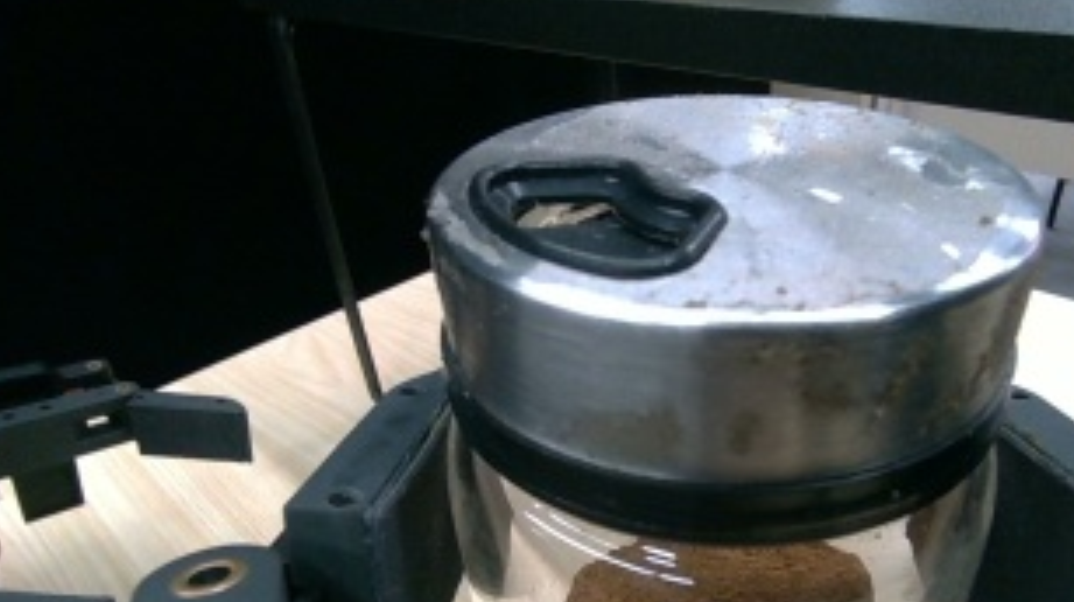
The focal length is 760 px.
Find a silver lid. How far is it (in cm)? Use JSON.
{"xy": [788, 358], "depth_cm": 4.6}
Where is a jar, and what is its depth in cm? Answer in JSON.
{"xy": [732, 264], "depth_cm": 4.9}
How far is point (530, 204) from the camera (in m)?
0.061
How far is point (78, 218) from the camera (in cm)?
106.6
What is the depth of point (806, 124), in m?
0.071
